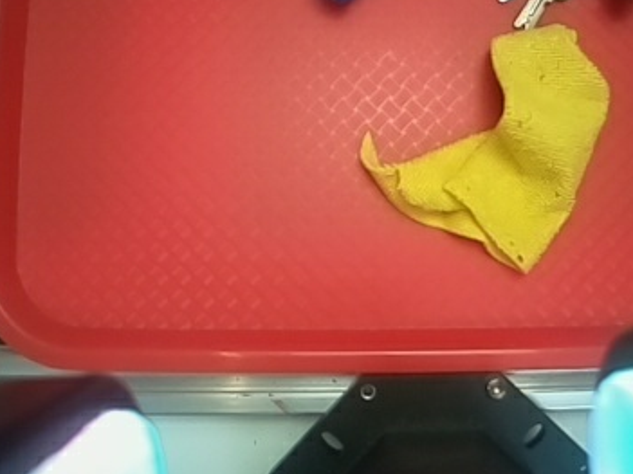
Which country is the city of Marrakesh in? Marrakesh is in Morocco.
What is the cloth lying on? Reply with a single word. Tray
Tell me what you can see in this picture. I can see a crumpled yellow cloth on a textured red tray, with a metal rail and a black fixture along the near edge and part of a metal object at the top.
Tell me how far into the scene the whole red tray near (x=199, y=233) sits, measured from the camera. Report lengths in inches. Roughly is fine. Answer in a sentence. I'd say 12 inches.
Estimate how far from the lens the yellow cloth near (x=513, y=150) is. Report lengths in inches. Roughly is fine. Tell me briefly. 10 inches from the camera.
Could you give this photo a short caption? Crumpled yellow cloth on red
